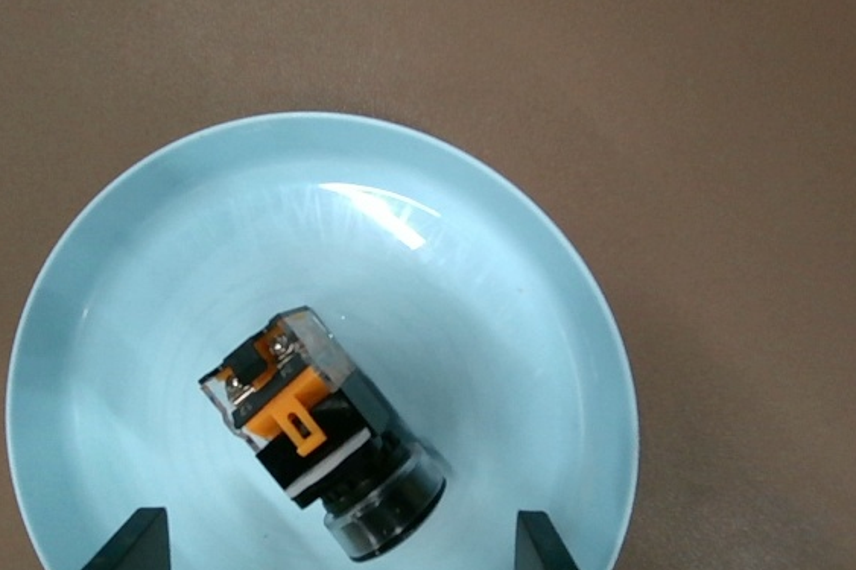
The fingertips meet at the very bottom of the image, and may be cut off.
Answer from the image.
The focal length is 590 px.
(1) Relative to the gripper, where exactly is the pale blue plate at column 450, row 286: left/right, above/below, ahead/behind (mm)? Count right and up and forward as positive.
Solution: (32, 71, 18)
